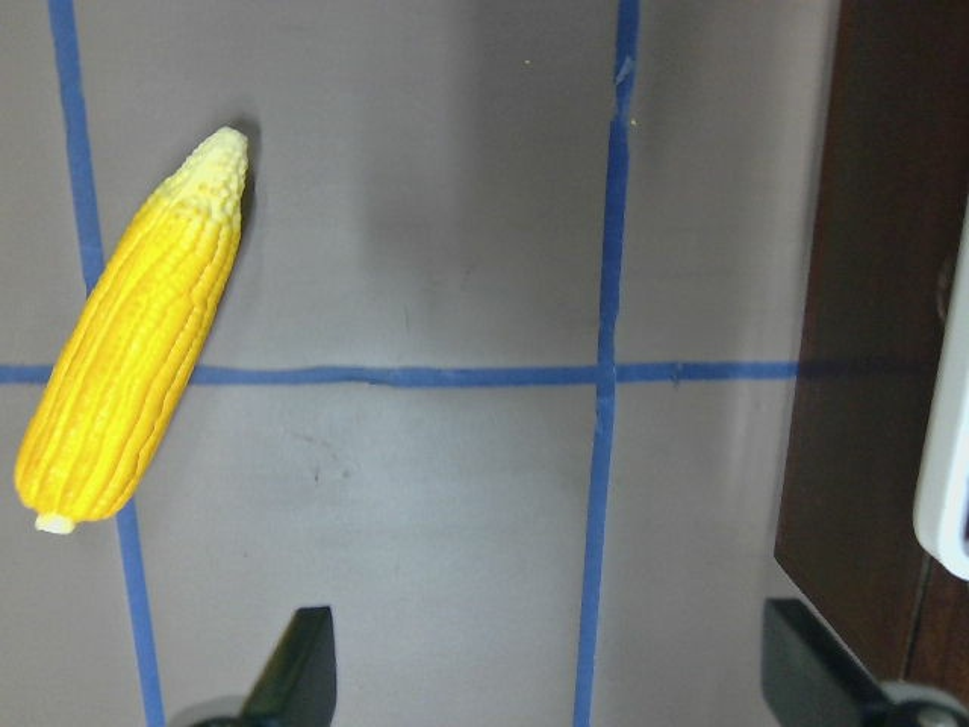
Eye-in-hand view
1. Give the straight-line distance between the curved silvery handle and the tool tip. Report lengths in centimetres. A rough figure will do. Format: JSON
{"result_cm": 16}
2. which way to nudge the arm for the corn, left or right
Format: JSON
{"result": "left"}
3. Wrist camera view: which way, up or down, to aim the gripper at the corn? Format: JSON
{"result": "up"}
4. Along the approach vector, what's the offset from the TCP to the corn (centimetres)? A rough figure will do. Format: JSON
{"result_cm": 12}
